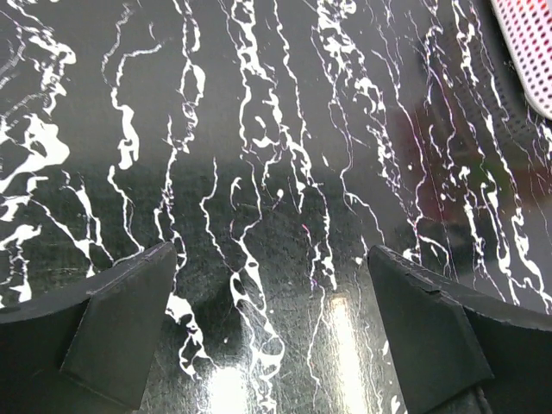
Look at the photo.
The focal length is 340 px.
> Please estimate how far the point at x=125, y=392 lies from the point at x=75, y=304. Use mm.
42
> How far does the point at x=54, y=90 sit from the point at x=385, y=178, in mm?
289
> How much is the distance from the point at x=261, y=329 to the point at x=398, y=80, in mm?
316
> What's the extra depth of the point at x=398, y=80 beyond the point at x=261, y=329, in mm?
142
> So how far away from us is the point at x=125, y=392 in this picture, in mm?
102
